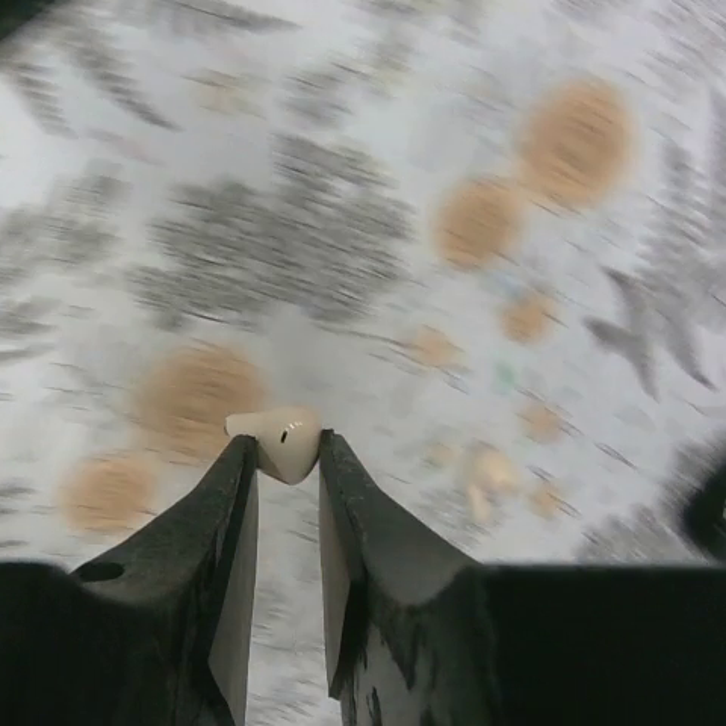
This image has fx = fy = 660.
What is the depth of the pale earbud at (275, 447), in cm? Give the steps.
Actual size ≈ 1.6 cm
Opposite edges: (271, 411), (280, 480)
Size in the image = √((280 - 271)² + (480 - 411)²) = 70 px
Depth = focal length · actual size / size in the image = 660 · 1.6 / 70 = 15.1 cm
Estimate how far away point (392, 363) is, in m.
0.220
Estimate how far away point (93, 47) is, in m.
0.168
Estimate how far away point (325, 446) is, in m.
0.136
